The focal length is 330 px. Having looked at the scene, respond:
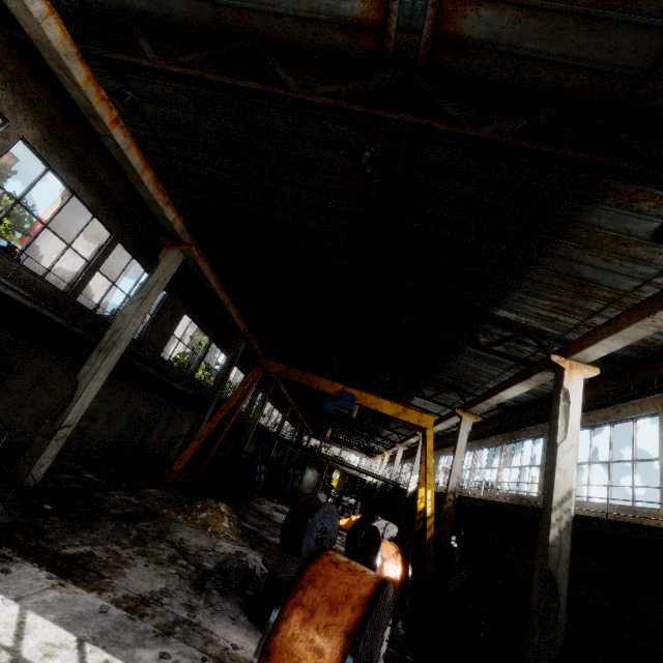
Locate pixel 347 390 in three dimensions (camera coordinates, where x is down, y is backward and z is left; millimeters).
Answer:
(2977, -16859, -817)

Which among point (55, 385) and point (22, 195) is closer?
point (22, 195)

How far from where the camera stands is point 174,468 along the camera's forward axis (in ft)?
46.6

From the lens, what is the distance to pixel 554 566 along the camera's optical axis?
716cm

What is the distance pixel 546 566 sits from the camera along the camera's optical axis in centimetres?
717

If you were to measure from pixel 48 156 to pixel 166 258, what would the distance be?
12.4 feet

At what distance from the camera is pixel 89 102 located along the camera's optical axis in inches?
267

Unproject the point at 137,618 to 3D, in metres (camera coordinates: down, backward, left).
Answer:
(4.38, -5.05, 2.96)

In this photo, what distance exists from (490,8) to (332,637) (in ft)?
27.1

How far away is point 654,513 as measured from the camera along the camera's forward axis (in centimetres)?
850

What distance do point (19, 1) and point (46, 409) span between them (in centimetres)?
1109

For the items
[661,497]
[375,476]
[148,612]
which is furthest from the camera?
[375,476]

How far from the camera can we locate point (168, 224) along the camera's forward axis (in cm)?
1016

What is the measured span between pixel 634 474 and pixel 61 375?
60.4ft

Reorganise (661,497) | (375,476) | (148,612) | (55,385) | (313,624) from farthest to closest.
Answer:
(375,476), (55,385), (661,497), (148,612), (313,624)

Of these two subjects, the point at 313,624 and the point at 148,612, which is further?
the point at 148,612

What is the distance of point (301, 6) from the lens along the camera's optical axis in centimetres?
569

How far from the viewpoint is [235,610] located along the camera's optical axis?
6422 mm

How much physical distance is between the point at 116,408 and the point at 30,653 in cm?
1247

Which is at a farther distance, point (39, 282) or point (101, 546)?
point (39, 282)

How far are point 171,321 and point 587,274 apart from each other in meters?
16.5

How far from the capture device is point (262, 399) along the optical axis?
25828 millimetres

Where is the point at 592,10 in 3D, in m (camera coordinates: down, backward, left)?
(-4.41, -4.56, -3.58)
